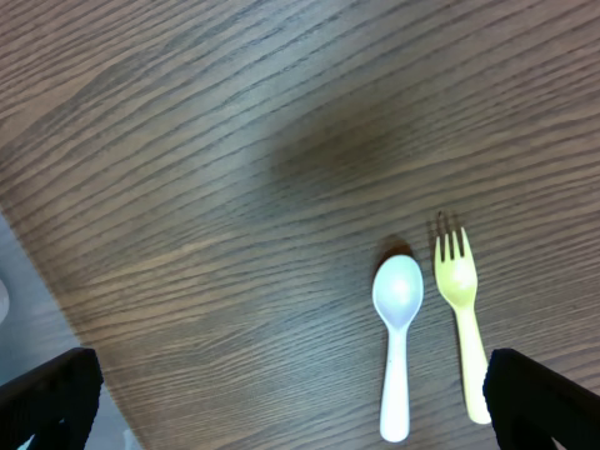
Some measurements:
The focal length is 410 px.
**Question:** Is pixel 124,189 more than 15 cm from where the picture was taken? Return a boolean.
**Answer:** True

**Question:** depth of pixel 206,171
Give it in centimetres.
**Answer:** Around 25.3 cm.

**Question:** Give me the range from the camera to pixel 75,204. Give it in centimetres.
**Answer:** Around 26.4 cm.

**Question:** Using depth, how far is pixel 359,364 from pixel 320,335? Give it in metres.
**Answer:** Around 0.037 m.

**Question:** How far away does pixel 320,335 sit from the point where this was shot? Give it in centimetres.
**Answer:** Around 29.0 cm.

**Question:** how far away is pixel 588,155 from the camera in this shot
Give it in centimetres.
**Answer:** Around 24.0 cm.

